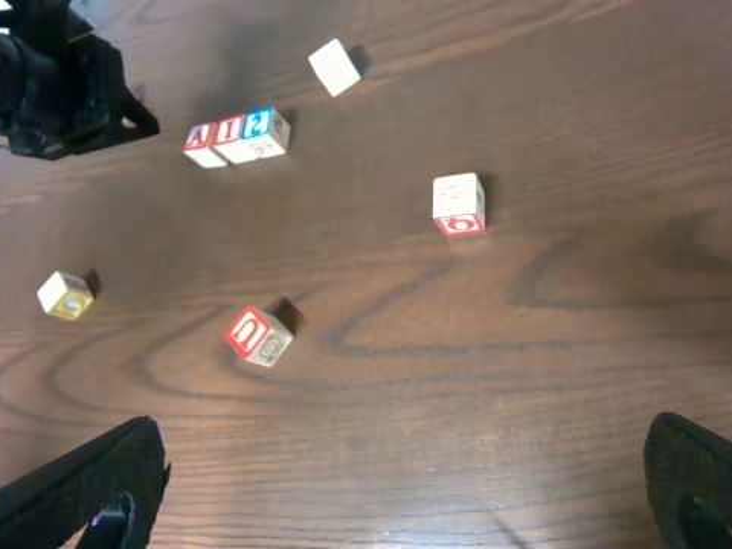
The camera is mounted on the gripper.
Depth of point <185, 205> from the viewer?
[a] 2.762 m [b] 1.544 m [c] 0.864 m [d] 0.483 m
[d] 0.483 m
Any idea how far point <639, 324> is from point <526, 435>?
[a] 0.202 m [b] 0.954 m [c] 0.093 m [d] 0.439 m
[c] 0.093 m
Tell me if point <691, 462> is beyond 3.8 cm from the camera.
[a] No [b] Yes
[b] Yes
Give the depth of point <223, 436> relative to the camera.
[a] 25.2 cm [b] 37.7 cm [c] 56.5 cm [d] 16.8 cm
[b] 37.7 cm
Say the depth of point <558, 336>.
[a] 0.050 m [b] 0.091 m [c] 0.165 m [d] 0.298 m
[d] 0.298 m
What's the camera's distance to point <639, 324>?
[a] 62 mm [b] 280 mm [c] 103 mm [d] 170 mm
[b] 280 mm
